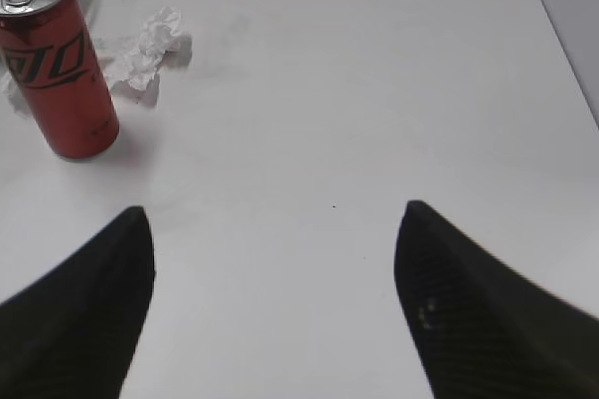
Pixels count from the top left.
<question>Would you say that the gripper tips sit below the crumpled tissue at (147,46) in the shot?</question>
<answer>yes</answer>
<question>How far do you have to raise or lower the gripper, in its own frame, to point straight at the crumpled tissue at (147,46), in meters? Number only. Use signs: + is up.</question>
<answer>-0.031</answer>
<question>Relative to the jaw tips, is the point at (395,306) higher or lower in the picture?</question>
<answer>lower</answer>
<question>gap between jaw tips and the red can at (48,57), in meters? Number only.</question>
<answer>0.244</answer>
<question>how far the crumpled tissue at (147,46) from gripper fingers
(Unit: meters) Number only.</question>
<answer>0.365</answer>
